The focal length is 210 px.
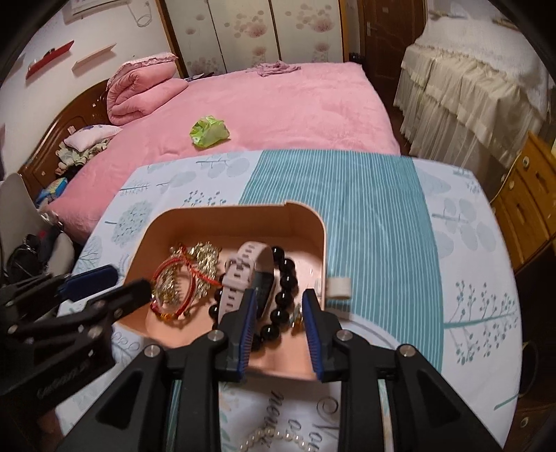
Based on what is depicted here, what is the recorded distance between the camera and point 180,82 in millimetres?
1369

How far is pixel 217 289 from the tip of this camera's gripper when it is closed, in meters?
0.08

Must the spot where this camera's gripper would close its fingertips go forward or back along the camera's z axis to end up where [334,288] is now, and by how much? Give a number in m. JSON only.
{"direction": "forward", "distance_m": 0.018}

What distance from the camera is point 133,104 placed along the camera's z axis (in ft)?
3.63

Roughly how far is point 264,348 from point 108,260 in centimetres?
26.2

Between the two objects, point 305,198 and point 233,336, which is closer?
point 233,336

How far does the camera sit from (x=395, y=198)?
0.22 meters

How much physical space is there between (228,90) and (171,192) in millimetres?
1110

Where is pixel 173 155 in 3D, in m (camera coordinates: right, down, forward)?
(-0.363, -0.292, 0.632)

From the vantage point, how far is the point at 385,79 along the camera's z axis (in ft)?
6.47

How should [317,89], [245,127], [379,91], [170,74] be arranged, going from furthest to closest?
[379,91]
[170,74]
[317,89]
[245,127]

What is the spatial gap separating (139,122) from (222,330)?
1.61m

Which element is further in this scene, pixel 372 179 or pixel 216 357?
pixel 372 179

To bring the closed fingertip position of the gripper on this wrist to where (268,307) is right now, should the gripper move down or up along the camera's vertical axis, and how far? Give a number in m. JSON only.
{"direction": "down", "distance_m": 0.021}

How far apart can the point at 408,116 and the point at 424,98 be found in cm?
32.1

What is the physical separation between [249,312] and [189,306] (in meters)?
0.12

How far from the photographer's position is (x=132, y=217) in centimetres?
28.3

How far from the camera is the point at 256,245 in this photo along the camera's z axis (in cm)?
15.5

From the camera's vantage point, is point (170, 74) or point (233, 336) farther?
point (170, 74)

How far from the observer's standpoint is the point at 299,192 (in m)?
0.25

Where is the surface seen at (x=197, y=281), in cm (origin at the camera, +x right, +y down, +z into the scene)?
(-7.6, 3.8, 18.4)

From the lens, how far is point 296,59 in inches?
68.51

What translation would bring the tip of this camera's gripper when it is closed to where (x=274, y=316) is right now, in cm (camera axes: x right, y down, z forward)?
(-0.5, 2.4, 3.0)

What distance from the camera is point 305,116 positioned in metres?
0.62

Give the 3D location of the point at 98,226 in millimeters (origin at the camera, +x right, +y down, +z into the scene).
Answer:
(-340, -26, 293)

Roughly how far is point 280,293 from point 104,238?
1.036ft

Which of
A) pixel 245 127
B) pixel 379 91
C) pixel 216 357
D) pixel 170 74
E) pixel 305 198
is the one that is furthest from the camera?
pixel 379 91
